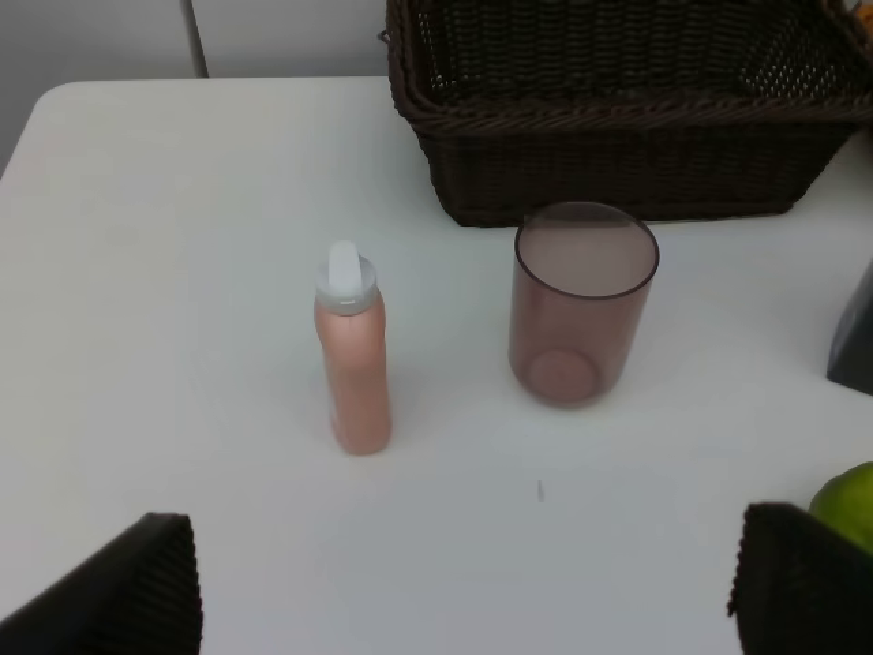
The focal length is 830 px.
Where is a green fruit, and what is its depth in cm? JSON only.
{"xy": [849, 504], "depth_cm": 36.4}
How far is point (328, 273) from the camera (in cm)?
37.5
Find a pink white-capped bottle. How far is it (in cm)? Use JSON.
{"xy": [352, 358], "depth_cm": 38.2}
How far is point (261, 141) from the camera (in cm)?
61.8
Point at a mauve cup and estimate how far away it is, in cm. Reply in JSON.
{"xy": [580, 302], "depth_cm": 38.2}
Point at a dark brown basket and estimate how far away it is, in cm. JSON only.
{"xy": [614, 164], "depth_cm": 50.3}
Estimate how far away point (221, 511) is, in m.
0.420
